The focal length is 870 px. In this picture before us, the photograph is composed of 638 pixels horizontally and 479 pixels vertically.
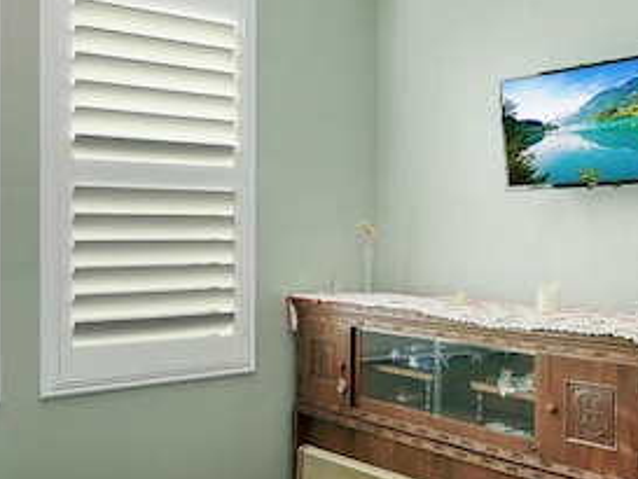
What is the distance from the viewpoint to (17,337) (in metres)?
3.36

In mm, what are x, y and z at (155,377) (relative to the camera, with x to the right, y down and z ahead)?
(-679, 575, 3674)

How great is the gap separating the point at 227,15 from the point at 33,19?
2.81 feet

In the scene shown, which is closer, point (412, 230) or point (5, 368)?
point (5, 368)

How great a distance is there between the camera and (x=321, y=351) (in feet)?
12.8

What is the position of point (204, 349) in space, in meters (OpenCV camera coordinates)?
(-0.49, 0.47, 3.80)

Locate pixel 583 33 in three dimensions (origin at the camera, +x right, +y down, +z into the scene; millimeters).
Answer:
(1050, -817, 3394)

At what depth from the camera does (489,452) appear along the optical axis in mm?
3059

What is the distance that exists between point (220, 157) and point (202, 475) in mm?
1390

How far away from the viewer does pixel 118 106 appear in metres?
3.56

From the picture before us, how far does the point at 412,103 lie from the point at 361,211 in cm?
59

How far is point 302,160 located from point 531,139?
1.18 metres

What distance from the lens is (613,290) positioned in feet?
10.8

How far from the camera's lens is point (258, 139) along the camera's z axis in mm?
3982

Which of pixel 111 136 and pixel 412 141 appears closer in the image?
pixel 111 136

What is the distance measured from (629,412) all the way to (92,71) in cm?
238

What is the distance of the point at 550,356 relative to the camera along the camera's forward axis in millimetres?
2839

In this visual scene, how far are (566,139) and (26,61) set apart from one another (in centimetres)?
208

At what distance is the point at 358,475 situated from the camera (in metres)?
2.55

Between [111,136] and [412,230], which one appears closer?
[111,136]

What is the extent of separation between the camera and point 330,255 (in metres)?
4.25
